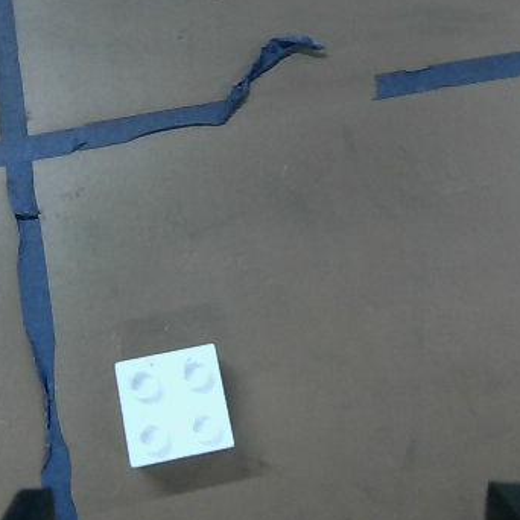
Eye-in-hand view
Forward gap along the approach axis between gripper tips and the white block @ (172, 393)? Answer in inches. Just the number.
2.2
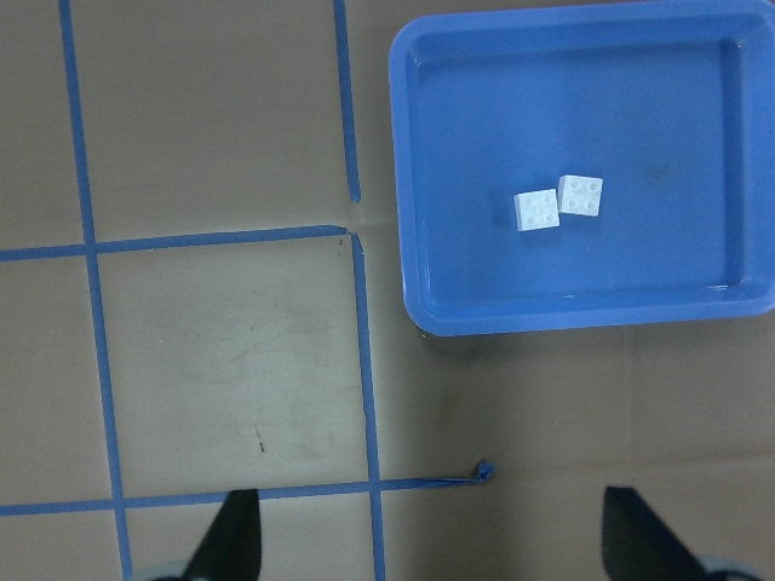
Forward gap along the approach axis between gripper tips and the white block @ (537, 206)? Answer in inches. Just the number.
13.3
